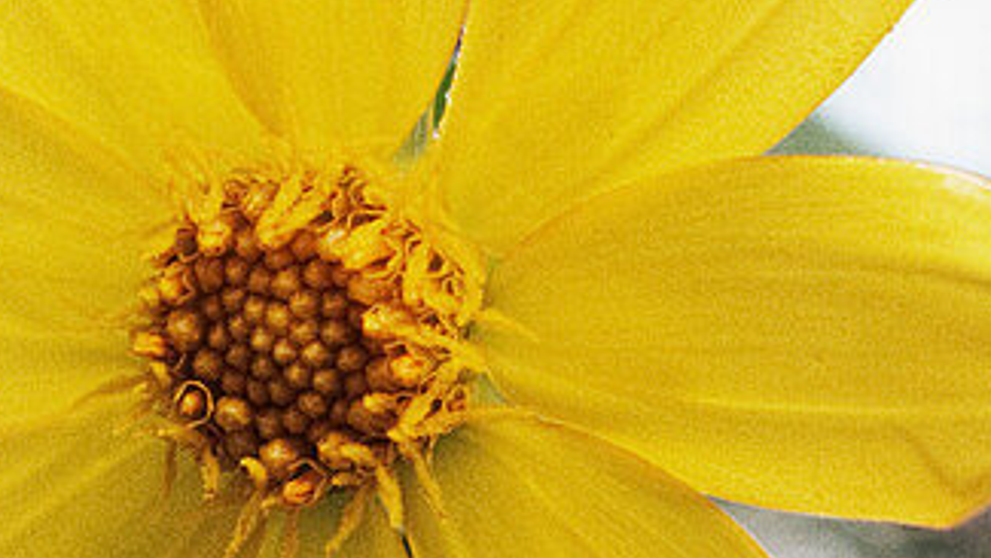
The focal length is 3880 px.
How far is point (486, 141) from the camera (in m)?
0.191
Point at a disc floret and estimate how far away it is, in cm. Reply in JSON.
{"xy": [306, 336], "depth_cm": 19.3}
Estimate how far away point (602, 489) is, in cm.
18.7
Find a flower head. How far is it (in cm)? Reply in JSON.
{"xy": [330, 321], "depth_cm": 19.4}
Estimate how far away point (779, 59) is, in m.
0.178
